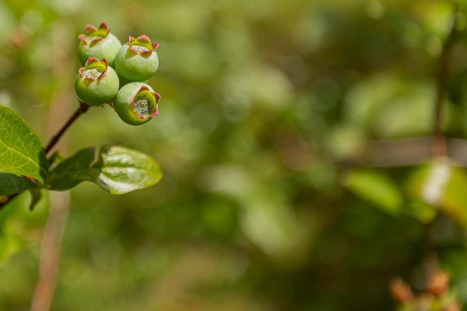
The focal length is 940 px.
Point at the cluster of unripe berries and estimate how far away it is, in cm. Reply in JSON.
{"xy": [118, 74], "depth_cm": 23.1}
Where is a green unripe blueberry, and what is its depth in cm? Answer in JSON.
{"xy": [137, 103], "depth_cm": 22.5}
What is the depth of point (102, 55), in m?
0.231
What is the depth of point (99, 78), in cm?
22.3
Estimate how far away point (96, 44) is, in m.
0.232
